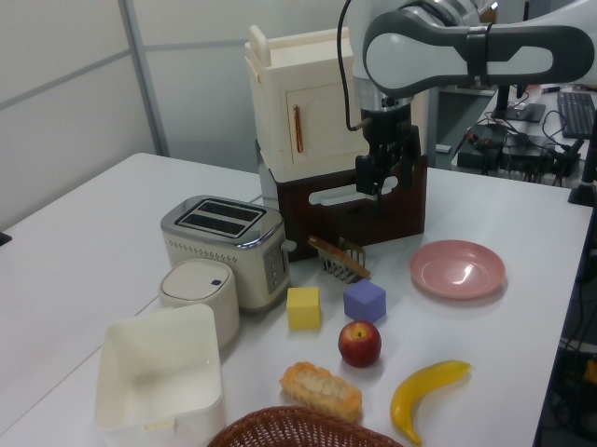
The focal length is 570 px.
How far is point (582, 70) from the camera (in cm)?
59.2
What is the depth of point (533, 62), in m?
0.600
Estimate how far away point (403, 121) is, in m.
0.847
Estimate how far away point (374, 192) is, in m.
0.888
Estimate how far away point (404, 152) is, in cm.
90.2
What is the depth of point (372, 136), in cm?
86.1
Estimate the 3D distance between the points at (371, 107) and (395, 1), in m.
0.149
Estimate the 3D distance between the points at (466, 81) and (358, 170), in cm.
25.7
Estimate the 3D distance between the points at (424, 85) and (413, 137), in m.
0.255
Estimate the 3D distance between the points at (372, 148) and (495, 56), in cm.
28.4
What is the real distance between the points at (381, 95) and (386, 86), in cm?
11.8
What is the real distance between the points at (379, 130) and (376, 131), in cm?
0.5
